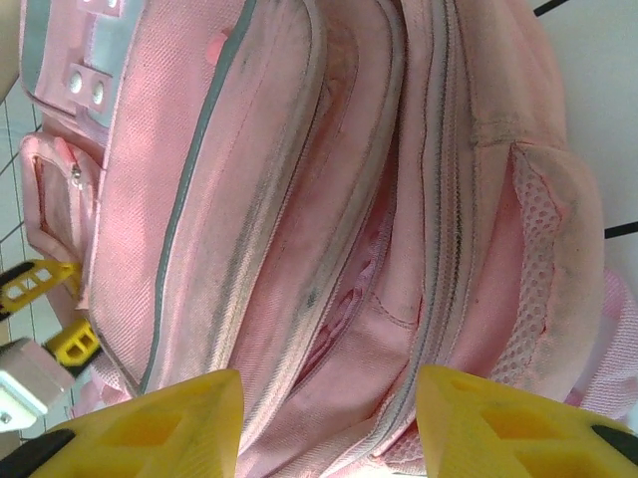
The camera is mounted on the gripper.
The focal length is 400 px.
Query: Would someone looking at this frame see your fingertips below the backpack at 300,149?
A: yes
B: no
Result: A
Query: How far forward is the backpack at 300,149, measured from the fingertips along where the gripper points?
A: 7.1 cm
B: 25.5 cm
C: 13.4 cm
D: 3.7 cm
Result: A
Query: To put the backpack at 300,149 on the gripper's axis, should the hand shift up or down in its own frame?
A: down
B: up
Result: B
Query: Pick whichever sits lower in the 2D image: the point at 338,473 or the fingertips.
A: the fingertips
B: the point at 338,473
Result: B
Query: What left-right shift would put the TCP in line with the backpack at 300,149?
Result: left by 0.9 cm
